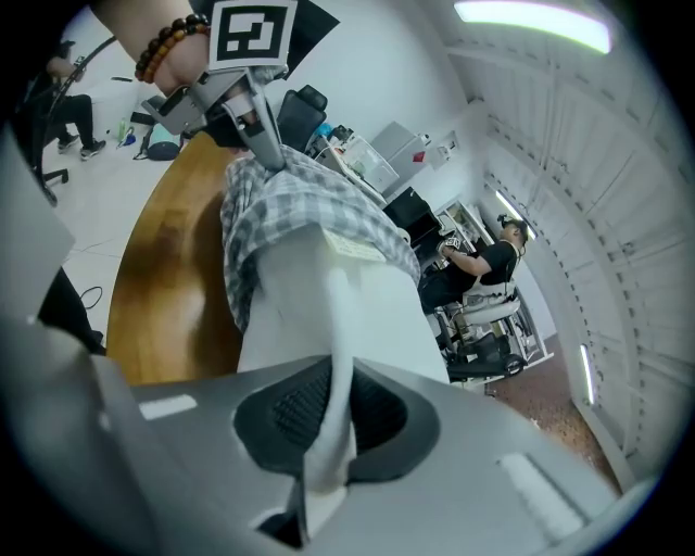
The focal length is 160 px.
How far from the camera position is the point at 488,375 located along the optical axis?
0.792m

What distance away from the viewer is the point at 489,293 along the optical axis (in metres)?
0.971

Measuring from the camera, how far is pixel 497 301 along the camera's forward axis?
923mm

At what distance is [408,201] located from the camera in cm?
149.1

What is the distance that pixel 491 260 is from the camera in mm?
917

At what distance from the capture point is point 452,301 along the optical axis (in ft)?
3.815

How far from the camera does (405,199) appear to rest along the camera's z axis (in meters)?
1.517
